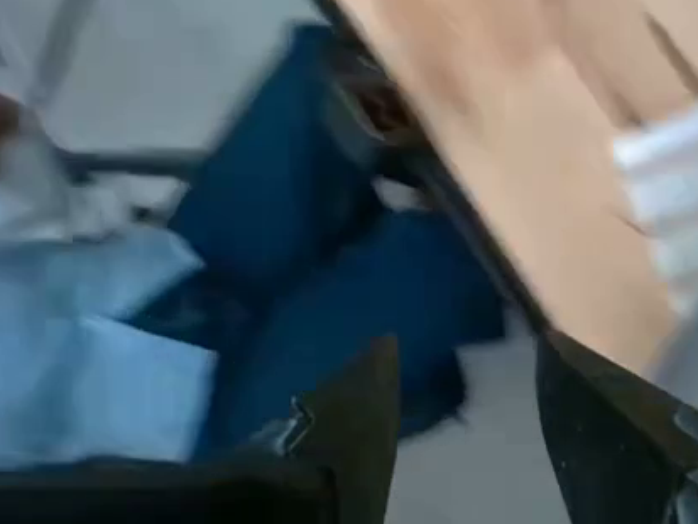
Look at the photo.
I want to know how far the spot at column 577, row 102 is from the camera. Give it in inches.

11.0 in

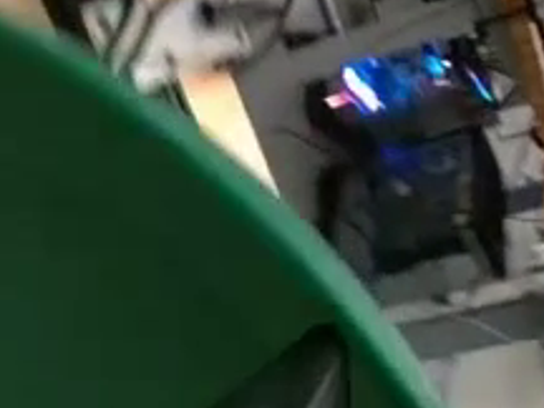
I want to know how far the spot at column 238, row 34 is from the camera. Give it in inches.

23.8 in

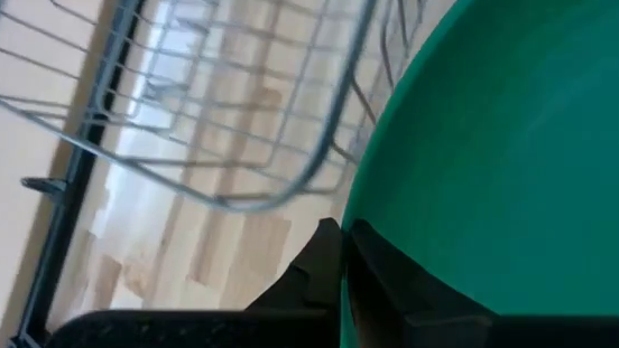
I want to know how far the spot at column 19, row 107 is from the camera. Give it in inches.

19.9 in

